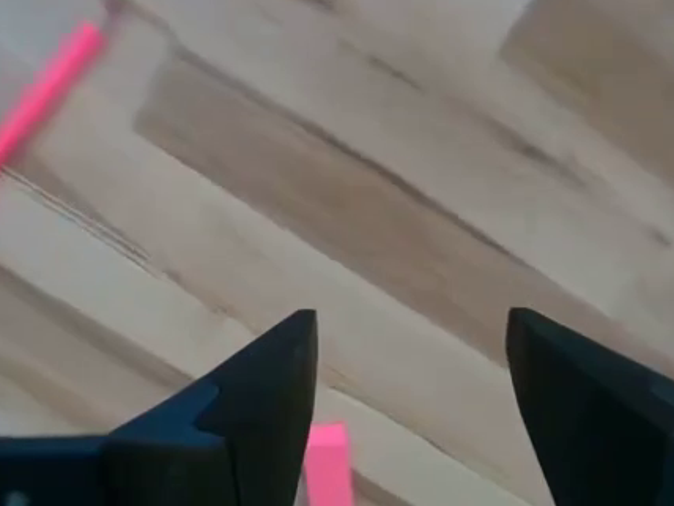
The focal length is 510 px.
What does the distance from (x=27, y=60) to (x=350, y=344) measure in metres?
0.171

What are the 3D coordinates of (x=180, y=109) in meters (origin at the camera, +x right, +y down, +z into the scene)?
(-0.060, -0.056, 0.200)

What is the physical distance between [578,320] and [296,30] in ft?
0.526

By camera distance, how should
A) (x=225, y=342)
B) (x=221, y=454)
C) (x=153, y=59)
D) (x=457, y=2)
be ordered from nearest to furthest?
1. (x=221, y=454)
2. (x=457, y=2)
3. (x=153, y=59)
4. (x=225, y=342)

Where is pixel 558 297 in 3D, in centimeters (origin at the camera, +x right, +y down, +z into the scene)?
(9.1, 1.8, 20.5)

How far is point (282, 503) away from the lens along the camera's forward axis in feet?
0.268

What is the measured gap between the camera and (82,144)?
0.210m

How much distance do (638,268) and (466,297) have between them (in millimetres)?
69

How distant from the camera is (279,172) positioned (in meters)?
0.203

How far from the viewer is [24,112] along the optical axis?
0.681 ft

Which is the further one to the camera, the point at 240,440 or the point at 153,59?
the point at 153,59

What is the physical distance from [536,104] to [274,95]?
0.097 meters

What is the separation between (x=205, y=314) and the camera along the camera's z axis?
22.9cm

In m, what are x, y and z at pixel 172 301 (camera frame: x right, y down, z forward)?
(-0.072, 0.021, 0.229)

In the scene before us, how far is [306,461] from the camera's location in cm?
24.8

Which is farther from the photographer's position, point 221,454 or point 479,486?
point 479,486

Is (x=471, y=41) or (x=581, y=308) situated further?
(x=581, y=308)

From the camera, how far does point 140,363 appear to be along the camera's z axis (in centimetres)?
24.3

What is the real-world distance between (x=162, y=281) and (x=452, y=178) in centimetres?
13.1

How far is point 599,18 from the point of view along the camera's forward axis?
16.8cm

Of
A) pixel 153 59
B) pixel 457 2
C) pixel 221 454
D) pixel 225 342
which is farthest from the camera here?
pixel 225 342

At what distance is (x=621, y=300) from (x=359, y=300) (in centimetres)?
10.8

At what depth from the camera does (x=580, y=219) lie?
7.58 inches
